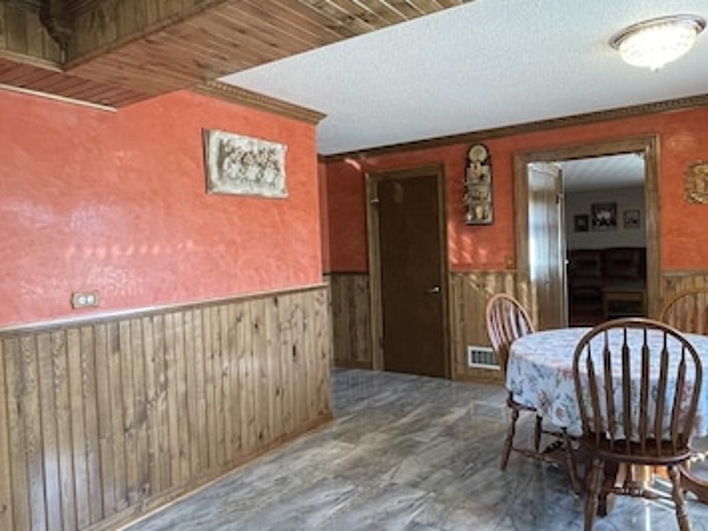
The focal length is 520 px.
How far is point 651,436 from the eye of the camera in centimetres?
207

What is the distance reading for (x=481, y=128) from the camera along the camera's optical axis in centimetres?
451

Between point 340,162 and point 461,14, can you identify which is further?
point 340,162

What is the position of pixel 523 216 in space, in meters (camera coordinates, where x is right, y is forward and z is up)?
(1.51, 4.50, 0.44)

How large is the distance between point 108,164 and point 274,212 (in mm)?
1179

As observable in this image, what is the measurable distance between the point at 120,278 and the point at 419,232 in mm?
3059

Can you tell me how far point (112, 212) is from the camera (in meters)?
2.58

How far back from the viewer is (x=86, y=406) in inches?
96.7

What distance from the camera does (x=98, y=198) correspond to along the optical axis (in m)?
2.52

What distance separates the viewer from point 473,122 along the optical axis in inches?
168

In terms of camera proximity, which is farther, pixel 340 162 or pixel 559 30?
pixel 340 162

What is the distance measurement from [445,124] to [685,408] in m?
2.90

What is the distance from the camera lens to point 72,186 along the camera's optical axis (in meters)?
2.42

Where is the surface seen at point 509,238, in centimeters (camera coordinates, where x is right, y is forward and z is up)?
(141, 460, 25)

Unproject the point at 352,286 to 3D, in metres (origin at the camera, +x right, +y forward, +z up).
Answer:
(-0.01, 5.54, -0.21)

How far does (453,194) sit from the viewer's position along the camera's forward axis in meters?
4.85

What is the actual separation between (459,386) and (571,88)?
8.79 feet

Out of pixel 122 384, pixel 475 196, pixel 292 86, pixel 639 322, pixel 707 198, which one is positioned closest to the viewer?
pixel 639 322

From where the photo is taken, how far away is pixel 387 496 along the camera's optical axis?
267cm

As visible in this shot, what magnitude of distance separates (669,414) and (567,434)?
1.74 ft

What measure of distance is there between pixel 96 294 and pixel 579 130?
376 cm

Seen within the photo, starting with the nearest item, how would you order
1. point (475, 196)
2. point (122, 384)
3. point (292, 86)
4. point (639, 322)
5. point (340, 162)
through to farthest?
point (639, 322) → point (122, 384) → point (292, 86) → point (475, 196) → point (340, 162)

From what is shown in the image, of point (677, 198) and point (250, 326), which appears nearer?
point (250, 326)
